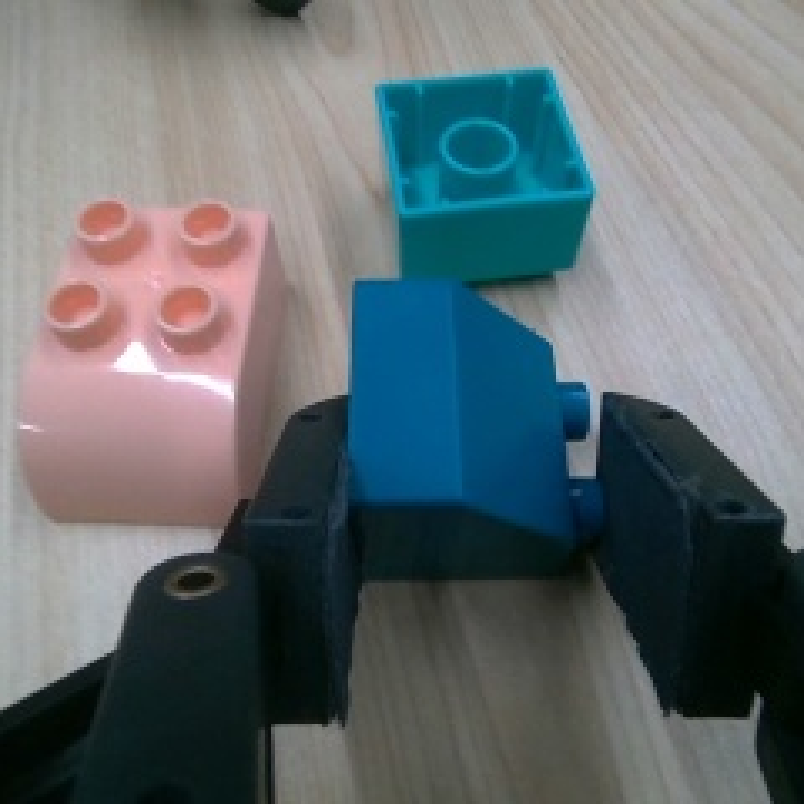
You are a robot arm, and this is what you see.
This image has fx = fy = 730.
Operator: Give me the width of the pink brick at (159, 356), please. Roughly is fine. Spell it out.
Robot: Thirty-four millimetres
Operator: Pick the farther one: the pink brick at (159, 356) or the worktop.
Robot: The worktop
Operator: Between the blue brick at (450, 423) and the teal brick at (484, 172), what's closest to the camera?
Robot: The blue brick
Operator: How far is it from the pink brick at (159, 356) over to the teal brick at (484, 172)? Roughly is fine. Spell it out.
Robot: Fifty-eight millimetres
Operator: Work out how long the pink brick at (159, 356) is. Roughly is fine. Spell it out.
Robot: Forty-nine millimetres
